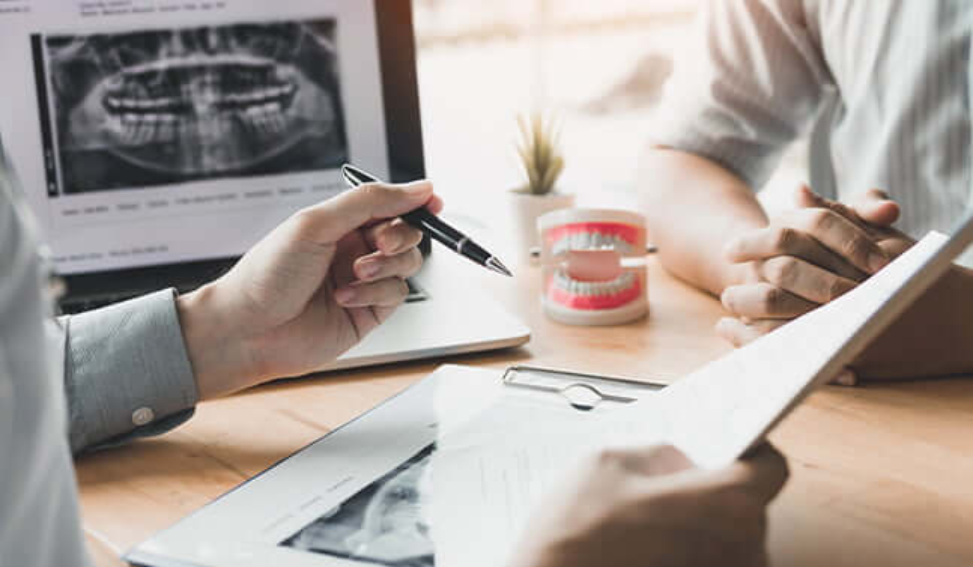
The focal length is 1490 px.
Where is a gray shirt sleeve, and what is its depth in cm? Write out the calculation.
Pixel: (127, 372)
Endpoints: (98, 447), (158, 292)
Apparent span = √((158 - 98)² + (447 - 292)²) = 166 px
Physical span ≈ 10.4 cm
Depth = focal length · physical span / apparent span = 1490 · 10.4 / 166 = 93.3 cm
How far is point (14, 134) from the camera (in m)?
1.139
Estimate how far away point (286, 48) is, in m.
1.181
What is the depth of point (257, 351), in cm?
96.1
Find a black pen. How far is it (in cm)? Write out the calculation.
Pixel: (433, 226)
Endpoints: (342, 167), (512, 275)
Apparent span = √((512 - 342)² + (275 - 167)²) = 201 px
Physical span ≈ 13.0 cm
Depth = focal length · physical span / apparent span = 1490 · 13.0 / 201 = 96.4 cm
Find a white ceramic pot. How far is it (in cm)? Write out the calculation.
Pixel: (530, 215)
Endpoints: (515, 245), (555, 191)
Apparent span = √((555 - 515)² + (245 - 191)²) = 67 px
Physical span ≈ 5.7 cm
Depth = focal length · physical span / apparent span = 1490 · 5.7 / 67 = 126.8 cm
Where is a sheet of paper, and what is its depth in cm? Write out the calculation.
Pixel: (769, 372)
Endpoints: (633, 438), (946, 239)
Apparent span = √((946 - 633)² + (438 - 239)²) = 371 px
Physical span ≈ 19.3 cm
Depth = focal length · physical span / apparent span = 1490 · 19.3 / 371 = 77.5 cm
